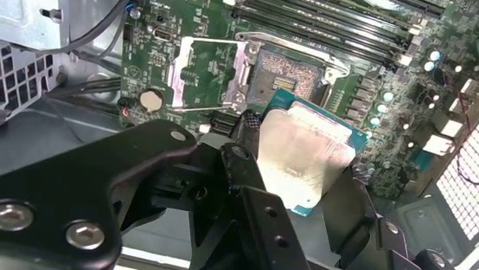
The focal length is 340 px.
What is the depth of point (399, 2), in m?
0.266
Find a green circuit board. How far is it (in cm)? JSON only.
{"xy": [419, 15], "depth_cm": 27.1}
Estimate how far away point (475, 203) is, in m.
0.268
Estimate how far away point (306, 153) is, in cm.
14.5
